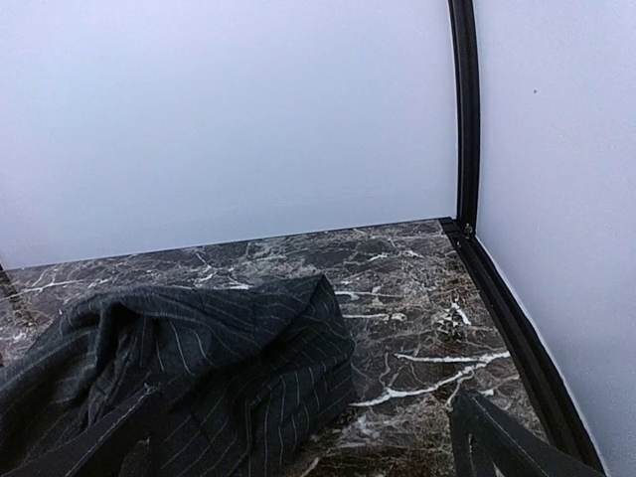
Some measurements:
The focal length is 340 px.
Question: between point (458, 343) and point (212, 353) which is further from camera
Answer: Point (458, 343).

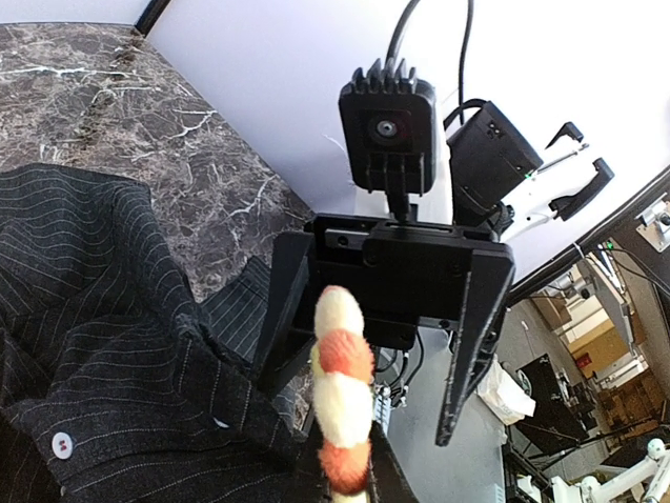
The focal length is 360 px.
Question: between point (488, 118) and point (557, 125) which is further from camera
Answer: Point (557, 125).

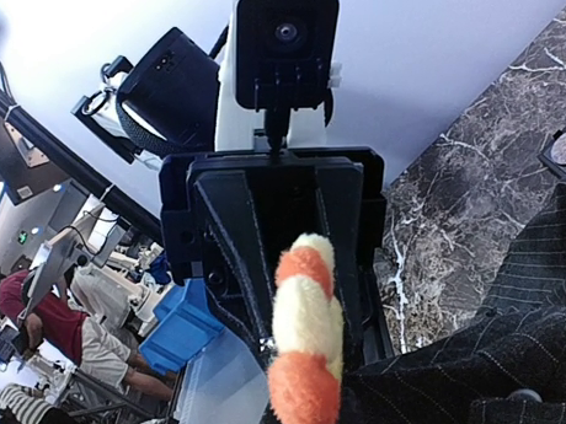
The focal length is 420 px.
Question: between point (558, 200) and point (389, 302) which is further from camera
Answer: Point (389, 302).

